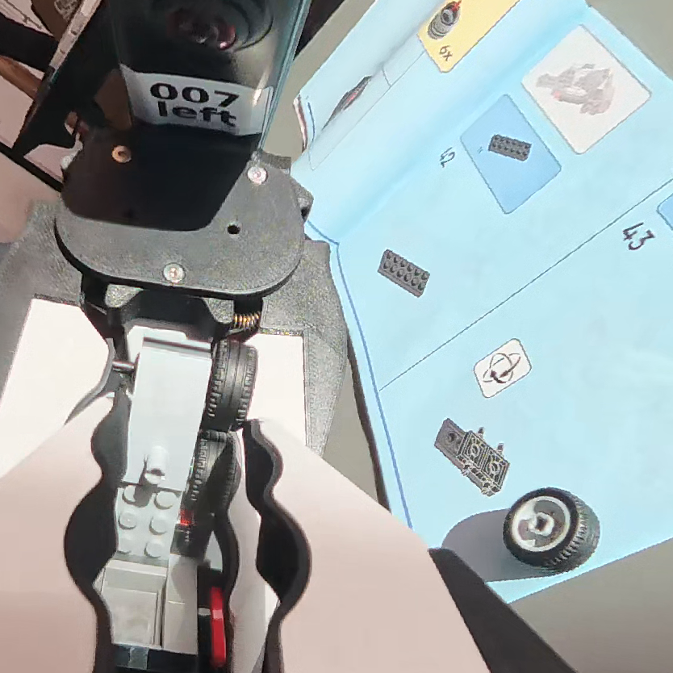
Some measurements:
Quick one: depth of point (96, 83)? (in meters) 1.828 m
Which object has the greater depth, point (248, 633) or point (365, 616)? Point (248, 633)
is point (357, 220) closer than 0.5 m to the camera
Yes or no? Yes
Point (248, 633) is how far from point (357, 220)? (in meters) 0.214 m
